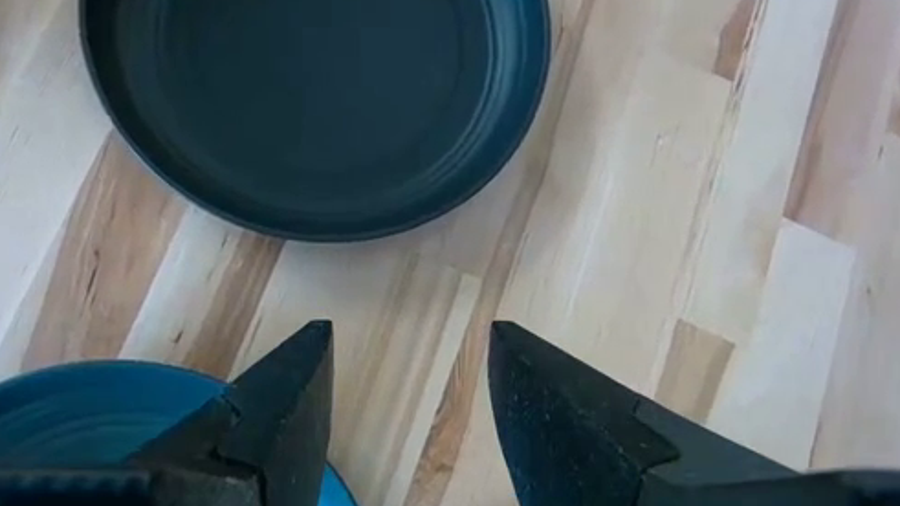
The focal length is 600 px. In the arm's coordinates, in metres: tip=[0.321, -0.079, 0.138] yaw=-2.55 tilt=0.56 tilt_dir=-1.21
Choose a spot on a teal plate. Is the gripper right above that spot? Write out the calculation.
Teal plate: at (77, 413)
Going straight down, the gripper lands at: (340, 357)
Error right in the picture ≈ -0.100 m
Error up in the picture ≈ -0.020 m
Picture right, in the arm's axes = (cos(yaw), sin(yaw)) = (cos(-2.55), sin(-2.55)) = (-0.830, -0.558)
Picture up, in the arm's axes = (-sin(yaw), cos(yaw)) = (0.558, -0.830)
Move = error right × picture right + error up × picture up = -0.100 × (-0.830, -0.558) + (-0.020) × (0.558, -0.830) = (0.072, 0.072) m
New position = tip + move = (0.321, -0.079) + (0.072, 0.072) = (0.393, -0.007) m
Length of the move = √(0.072² + 0.072²) = 0.102 m
Lined up (within 0.02 m)? 0.102 ≥ 0.02, so no
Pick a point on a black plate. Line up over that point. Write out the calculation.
Black plate: at (318, 39)
Going straight down, the gripper lands at: (340, 357)
Error right in the picture ≈ -0.012 m
Error up in the picture ≈ 0.142 m
Picture right, in the arm's axes = (cos(yaw), sin(yaw)) = (cos(-2.55), sin(-2.55)) = (-0.830, -0.558)
Picture up, in the arm's axes = (-sin(yaw), cos(yaw)) = (0.558, -0.830)
Move = error right × picture right + error up × picture up = -0.012 × (-0.830, -0.558) + 0.142 × (0.558, -0.830) = (0.089, -0.111) m
New position = tip + move = (0.321, -0.079) + (0.089, -0.111) = (0.410, -0.190) m
Length of the move = √(0.089² + (-0.111)²) = 0.142 m
Lined up already (within 0.02 m)? 0.142 ≥ 0.02, so no
